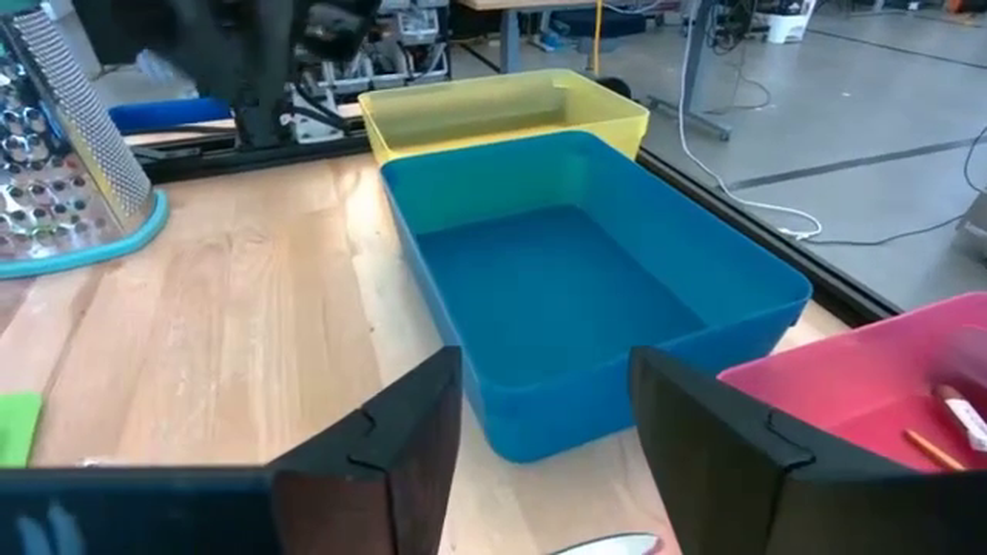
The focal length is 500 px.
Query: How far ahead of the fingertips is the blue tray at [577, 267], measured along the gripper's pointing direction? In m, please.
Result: Around 0.272 metres to go.
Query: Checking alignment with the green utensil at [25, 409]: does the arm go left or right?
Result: Looks like left.
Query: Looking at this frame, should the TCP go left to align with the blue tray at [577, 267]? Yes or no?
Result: no
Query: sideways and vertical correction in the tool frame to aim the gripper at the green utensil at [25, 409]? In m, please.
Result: Go 0.275 metres left and 0.110 metres down.
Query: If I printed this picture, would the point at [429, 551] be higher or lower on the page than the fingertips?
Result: In the picture, the point at [429, 551] appears lower than the fingertips.
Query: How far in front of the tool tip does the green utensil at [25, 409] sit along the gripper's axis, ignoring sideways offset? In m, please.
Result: About 0.141 metres.
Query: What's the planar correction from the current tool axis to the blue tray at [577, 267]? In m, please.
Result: Move 0.051 metres right and 0.071 metres down.
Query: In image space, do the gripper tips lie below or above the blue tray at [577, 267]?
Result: In the 2D image, the gripper tips are below the blue tray at [577, 267].
